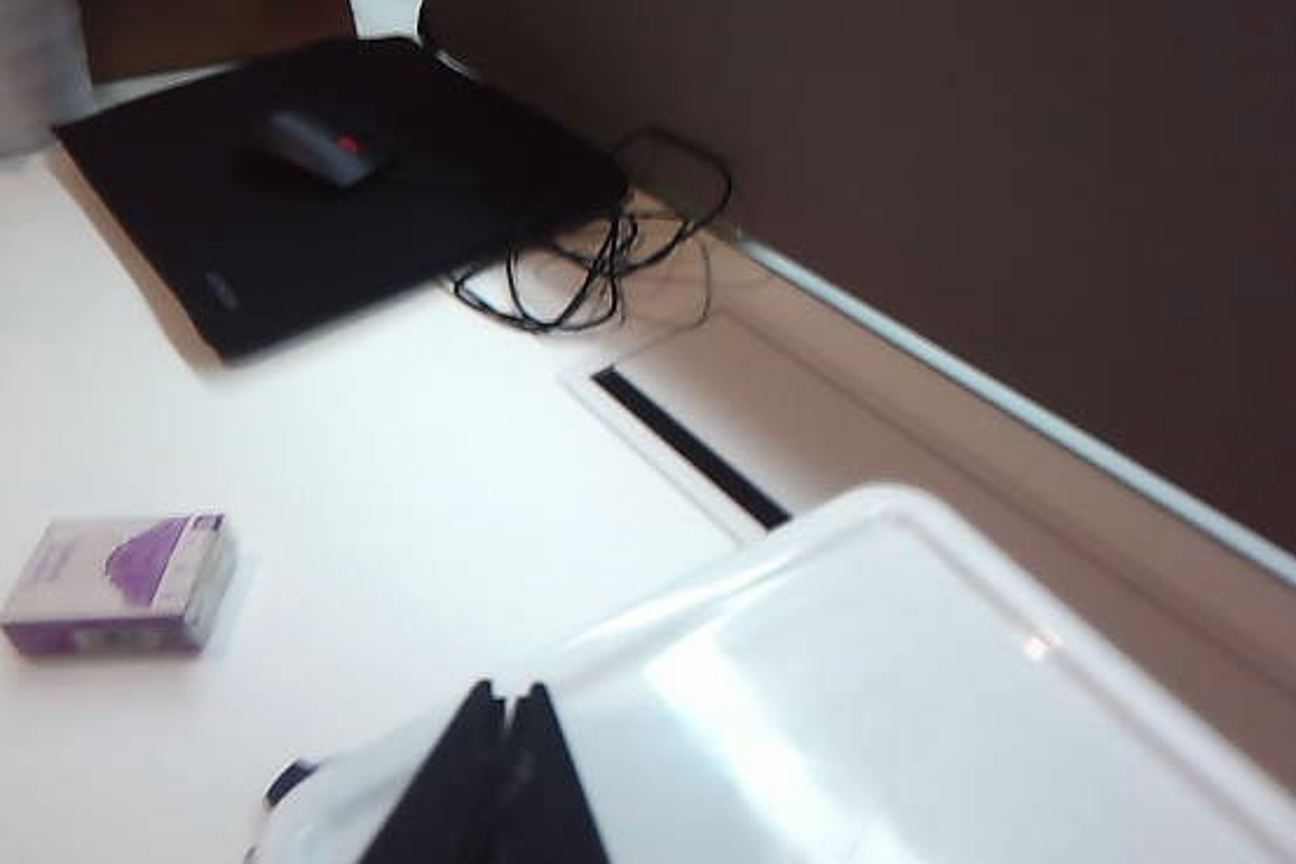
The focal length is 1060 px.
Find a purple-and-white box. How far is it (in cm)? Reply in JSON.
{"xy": [108, 584], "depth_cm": 42.5}
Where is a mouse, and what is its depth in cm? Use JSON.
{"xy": [301, 139], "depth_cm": 71.1}
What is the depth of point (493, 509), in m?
0.487
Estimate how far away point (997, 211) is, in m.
0.463
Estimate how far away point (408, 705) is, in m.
0.405
